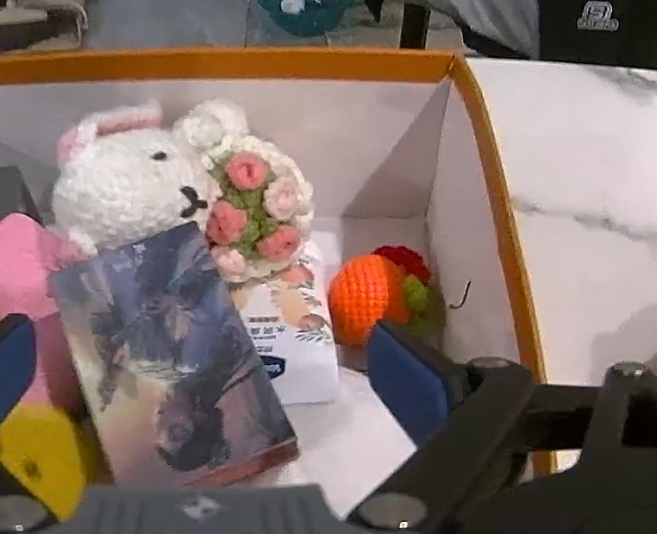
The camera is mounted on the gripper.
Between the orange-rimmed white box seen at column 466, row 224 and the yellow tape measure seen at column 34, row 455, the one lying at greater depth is the orange-rimmed white box.
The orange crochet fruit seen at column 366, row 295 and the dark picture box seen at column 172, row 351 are 4.1 in apart.
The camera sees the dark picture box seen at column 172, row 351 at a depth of 7.9 in.
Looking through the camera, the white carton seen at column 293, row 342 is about 9.8 in away.
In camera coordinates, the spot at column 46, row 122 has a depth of 10.7 in.
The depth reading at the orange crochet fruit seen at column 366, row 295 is 11.1 in.
